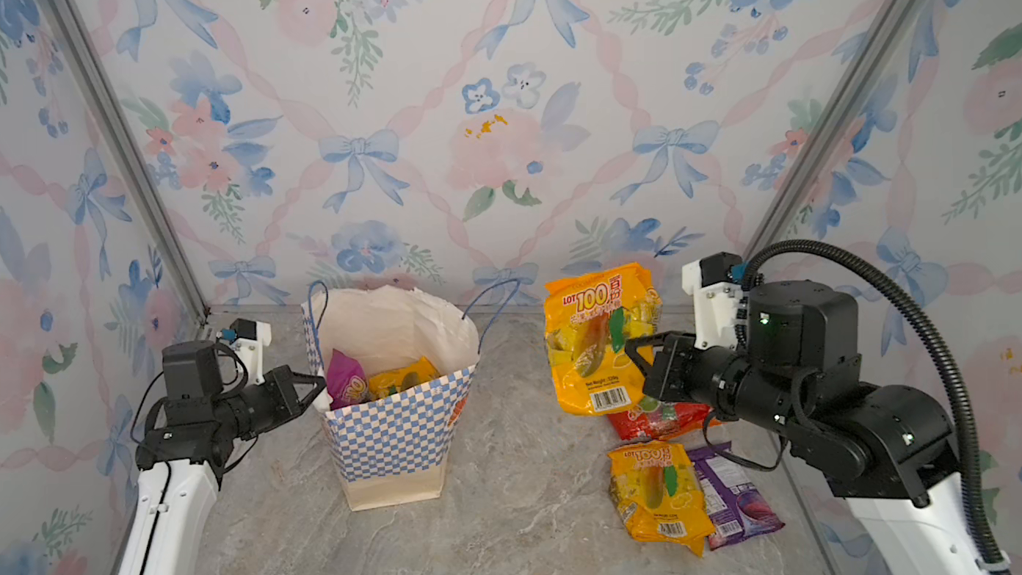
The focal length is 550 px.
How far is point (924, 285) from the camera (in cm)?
77.1
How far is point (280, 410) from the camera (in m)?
0.69
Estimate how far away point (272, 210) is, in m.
1.07
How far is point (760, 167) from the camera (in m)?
1.00
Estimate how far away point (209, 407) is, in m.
0.60
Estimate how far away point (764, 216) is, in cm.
107.4
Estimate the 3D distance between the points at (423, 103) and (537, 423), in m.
0.61
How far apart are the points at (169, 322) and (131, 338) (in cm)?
15.3
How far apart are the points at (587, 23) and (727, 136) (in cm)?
33.1
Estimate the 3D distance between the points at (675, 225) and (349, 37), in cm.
71.3
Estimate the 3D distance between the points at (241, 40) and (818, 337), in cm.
87.4
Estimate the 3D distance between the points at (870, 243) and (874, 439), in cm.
65.2
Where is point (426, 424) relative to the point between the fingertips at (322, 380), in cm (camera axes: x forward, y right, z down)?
2.4, 14.8, 6.4
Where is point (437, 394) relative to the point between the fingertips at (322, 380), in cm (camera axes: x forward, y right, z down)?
0.5, 16.5, 2.0
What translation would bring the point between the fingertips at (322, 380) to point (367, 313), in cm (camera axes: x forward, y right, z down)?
15.5, 4.6, -11.0
